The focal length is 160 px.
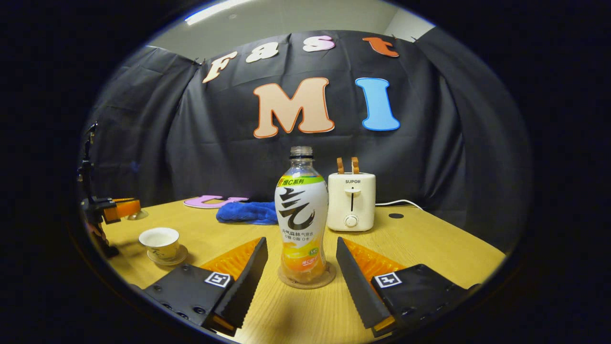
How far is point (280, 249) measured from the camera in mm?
298

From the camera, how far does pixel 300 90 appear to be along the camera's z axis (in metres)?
0.654

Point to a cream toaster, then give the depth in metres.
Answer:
(352, 200), 0.367 metres

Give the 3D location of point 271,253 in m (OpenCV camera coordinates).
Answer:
(-0.071, 0.184, 0.276)

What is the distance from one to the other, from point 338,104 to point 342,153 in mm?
256

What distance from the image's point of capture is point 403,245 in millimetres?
265

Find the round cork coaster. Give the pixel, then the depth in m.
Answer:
(308, 281), 0.178 m

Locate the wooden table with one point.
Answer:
(429,253)

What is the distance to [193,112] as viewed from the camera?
0.858 m

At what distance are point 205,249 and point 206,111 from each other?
3.308 feet

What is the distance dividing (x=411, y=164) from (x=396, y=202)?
0.200 meters

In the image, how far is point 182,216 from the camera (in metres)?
0.433

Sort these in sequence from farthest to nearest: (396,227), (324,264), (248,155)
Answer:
(248,155)
(396,227)
(324,264)

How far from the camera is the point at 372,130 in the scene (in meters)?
0.584

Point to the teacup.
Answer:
(160, 240)

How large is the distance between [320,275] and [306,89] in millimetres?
800

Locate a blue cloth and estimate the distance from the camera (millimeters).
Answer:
[248, 211], 442 millimeters

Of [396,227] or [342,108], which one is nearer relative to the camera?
[396,227]

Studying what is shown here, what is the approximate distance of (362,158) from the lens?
61.2 centimetres

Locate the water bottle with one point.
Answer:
(301, 210)

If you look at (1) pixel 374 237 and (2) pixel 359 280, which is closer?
(2) pixel 359 280

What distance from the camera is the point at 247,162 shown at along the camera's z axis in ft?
2.457

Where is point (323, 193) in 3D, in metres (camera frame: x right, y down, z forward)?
(0.019, 0.021, 0.162)
